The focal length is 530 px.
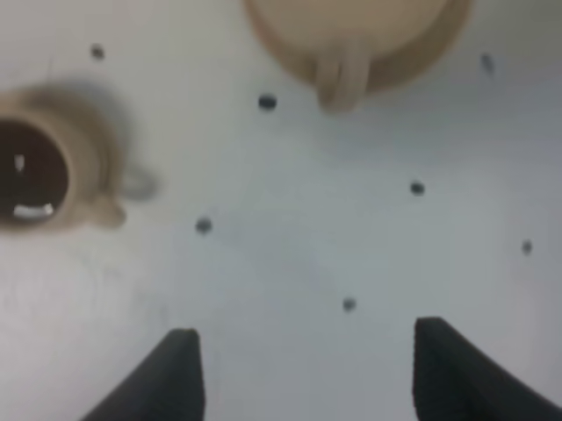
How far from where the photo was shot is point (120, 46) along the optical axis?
0.244 meters

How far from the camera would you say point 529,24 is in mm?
259

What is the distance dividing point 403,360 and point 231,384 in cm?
9.1

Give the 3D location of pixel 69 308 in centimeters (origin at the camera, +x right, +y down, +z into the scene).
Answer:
(-10.3, 4.6, 26.2)

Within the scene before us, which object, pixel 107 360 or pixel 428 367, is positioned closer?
pixel 428 367

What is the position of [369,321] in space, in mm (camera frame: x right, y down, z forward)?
(47, 56, 276)

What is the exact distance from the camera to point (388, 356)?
28.1 centimetres

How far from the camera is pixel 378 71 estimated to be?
240 mm

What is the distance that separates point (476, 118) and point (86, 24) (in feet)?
0.623

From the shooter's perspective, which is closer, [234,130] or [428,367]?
[428,367]

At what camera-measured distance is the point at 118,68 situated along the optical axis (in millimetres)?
246

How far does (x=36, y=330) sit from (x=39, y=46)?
135 millimetres

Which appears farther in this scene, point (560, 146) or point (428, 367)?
point (560, 146)

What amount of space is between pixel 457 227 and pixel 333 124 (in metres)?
0.083

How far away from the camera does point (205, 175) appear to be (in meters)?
0.257

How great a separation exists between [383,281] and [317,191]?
58 millimetres

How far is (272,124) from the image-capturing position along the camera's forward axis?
256 mm

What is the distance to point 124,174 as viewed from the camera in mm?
254

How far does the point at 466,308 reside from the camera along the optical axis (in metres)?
0.279

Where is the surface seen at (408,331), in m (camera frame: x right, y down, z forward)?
(0.068, 0.061, 0.279)

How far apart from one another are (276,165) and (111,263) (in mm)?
94
